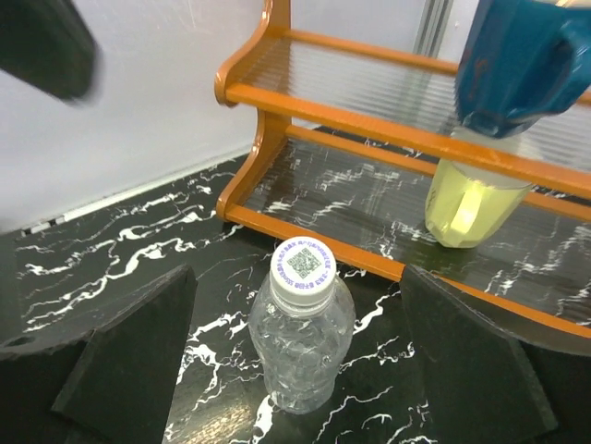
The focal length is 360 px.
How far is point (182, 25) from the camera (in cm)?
41.8
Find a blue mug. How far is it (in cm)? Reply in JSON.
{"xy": [524, 71], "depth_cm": 23.8}
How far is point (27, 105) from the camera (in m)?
0.397
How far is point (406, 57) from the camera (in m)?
0.375
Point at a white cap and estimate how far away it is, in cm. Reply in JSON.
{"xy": [302, 263], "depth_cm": 16.0}
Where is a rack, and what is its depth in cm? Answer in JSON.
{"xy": [380, 102], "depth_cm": 33.8}
